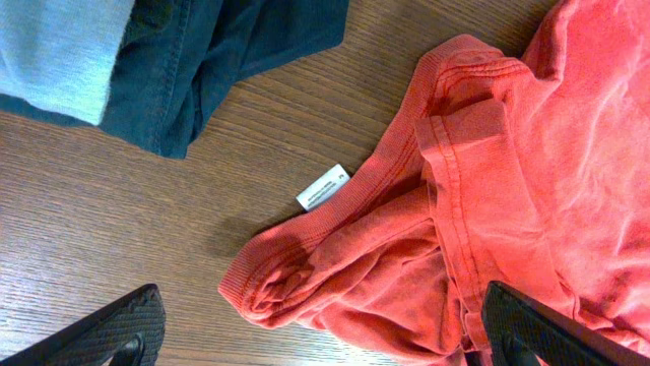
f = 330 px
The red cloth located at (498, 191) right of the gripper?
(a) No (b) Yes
(b) Yes
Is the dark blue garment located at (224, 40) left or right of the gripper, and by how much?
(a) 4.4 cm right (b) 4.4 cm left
(b) 4.4 cm left
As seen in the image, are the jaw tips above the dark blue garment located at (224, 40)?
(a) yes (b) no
(b) no
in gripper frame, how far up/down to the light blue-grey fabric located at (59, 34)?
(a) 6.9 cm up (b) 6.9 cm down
(a) 6.9 cm up
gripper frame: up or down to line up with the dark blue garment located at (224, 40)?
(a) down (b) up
(b) up
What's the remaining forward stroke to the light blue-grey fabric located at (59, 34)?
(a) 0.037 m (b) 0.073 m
(a) 0.037 m
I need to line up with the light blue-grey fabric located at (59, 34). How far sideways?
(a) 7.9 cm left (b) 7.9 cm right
(a) 7.9 cm left
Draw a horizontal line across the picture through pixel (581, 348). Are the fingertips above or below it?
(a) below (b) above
(b) above
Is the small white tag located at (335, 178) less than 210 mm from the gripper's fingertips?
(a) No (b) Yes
(b) Yes
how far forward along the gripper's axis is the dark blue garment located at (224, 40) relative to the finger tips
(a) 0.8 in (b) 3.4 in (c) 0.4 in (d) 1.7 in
(b) 3.4 in
